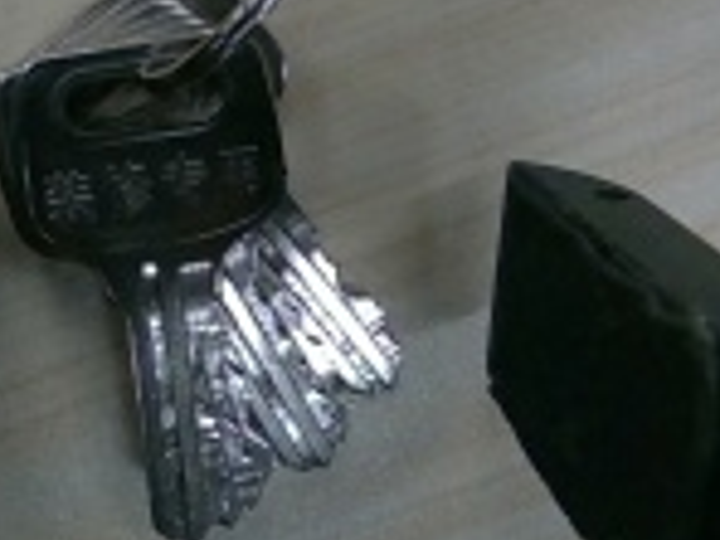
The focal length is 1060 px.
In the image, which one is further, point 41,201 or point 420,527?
point 420,527

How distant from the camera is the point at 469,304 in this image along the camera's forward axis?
12.1cm

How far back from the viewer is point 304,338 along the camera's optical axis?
94 millimetres

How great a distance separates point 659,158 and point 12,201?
0.070m

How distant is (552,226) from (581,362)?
0.42 inches

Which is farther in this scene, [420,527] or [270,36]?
[420,527]

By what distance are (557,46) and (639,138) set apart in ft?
0.048

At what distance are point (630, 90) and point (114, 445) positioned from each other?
0.067m

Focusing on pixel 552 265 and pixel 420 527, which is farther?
pixel 420 527

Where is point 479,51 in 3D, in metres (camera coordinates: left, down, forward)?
(-0.012, -0.023, 0.112)

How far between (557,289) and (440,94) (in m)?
0.031

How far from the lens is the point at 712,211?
127 millimetres

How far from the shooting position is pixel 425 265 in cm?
11.8

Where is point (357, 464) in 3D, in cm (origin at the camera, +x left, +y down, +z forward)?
(0.1, 2.2, 12.3)

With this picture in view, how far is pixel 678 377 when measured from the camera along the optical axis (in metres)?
0.076

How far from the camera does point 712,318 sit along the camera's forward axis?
75 millimetres

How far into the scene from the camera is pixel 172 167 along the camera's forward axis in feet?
0.323

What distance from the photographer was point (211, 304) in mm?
94

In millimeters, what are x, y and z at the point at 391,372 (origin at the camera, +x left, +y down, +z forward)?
(-2, 9, 95)

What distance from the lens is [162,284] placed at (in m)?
0.102
